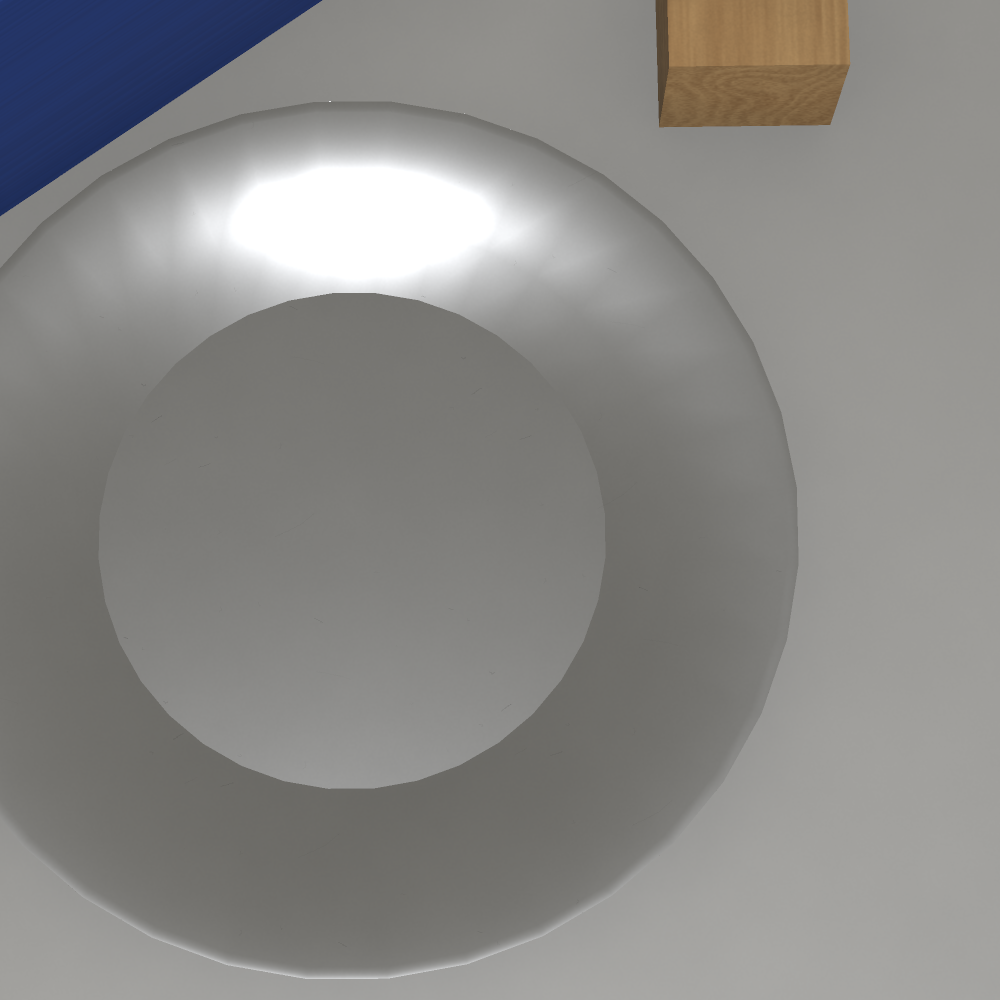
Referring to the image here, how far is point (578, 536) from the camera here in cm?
79.2

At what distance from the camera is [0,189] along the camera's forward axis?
2.617ft

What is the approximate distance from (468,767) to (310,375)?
11.2 cm

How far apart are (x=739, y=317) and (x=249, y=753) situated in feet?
0.569

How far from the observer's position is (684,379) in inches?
31.17

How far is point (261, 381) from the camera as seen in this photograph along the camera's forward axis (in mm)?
800

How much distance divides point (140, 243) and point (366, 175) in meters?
0.062

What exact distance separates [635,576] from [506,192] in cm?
10.7

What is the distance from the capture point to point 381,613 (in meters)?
0.787

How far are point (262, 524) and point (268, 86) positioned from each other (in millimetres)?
122

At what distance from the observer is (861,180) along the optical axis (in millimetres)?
817

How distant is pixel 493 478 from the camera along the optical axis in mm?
795

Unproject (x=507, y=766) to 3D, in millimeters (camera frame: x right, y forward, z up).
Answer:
(2, 776, -68)

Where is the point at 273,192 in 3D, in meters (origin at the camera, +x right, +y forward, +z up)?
(-0.060, 0.803, 0.081)

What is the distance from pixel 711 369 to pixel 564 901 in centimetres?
14.3

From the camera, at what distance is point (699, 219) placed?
2.672 feet

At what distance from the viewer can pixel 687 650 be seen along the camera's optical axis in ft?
2.550

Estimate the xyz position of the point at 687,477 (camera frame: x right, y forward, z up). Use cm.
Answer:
(4.9, 78.8, 0.6)
